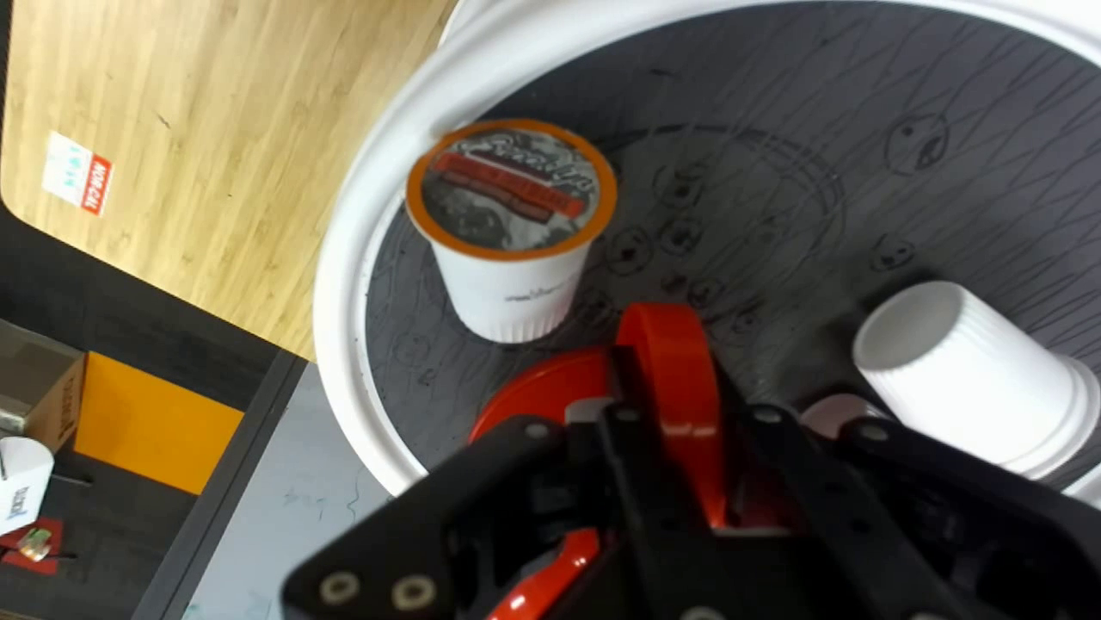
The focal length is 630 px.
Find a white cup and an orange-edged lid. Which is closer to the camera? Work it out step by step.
White cup: at (999, 397), depth ≈ 16.7 cm
Orange-edged lid: at (510, 190), depth ≈ 14.4 cm
Compare the depths: 14.4 < 16.7
Closer to the camera: orange-edged lid
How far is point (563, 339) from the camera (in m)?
0.215
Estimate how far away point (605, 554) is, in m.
0.092
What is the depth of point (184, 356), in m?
1.717
